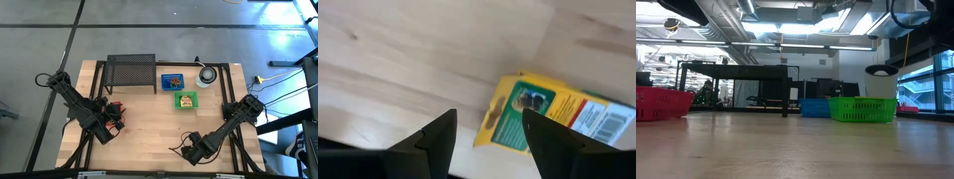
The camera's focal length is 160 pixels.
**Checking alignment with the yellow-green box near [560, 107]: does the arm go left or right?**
right

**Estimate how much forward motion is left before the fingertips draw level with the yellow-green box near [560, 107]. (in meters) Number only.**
0.018

